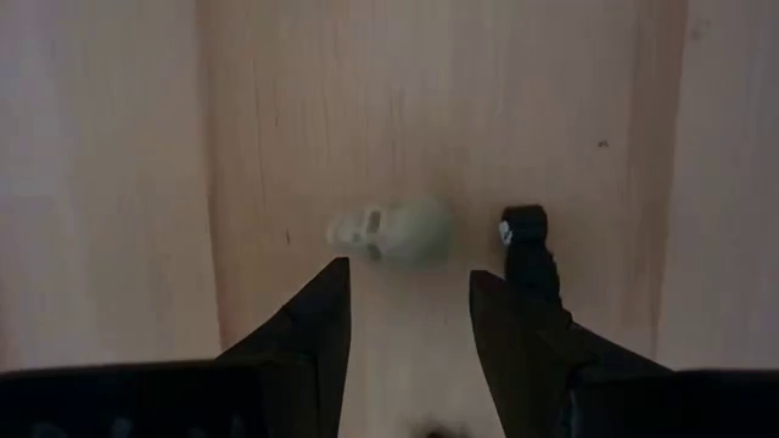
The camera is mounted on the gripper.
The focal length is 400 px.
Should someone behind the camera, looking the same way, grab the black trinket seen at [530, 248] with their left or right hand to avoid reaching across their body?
right
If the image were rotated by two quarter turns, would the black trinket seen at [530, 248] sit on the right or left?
left
